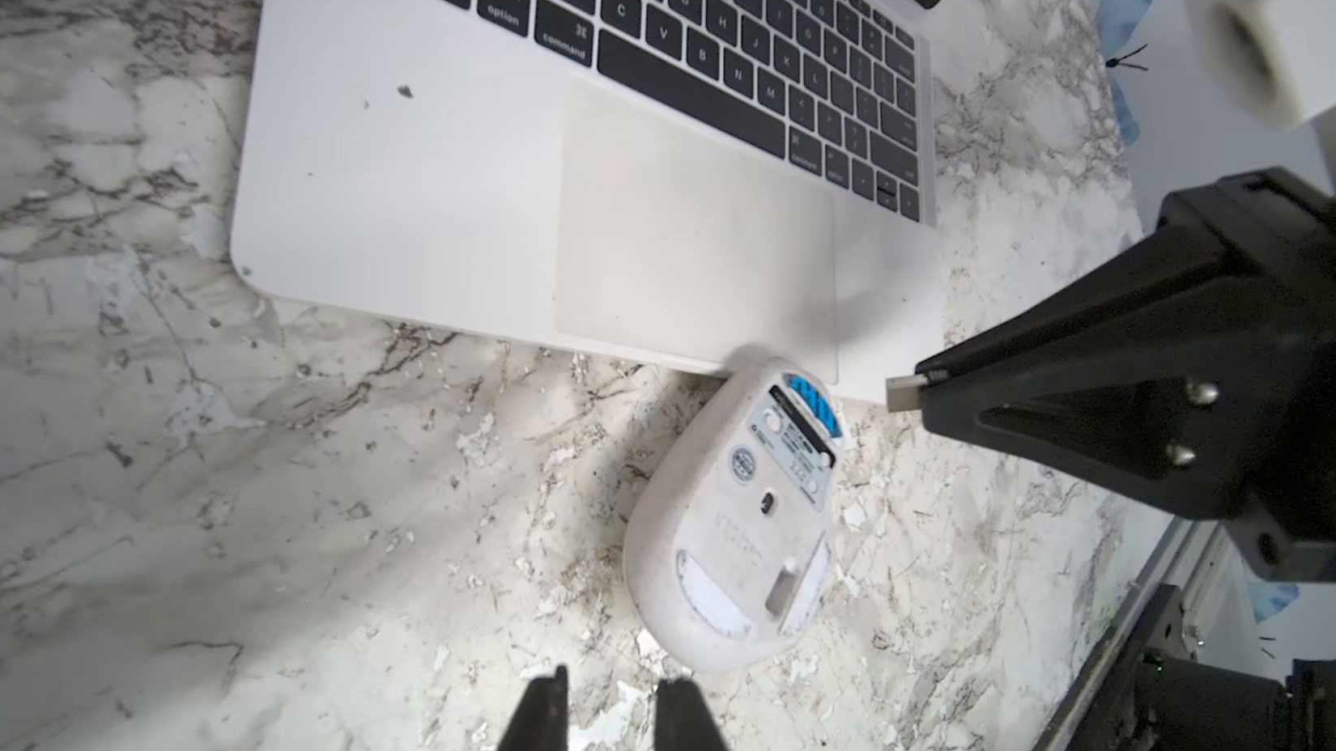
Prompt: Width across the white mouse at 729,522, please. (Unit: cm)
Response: The white mouse at 729,522 is roughly 6.9 cm across.

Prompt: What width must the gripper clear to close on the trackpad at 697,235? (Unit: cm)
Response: The trackpad at 697,235 has a width of 8.6 cm.

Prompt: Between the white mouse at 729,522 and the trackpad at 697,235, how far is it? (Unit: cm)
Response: The trackpad at 697,235 and the white mouse at 729,522 sit about 10.4 cm from each other.

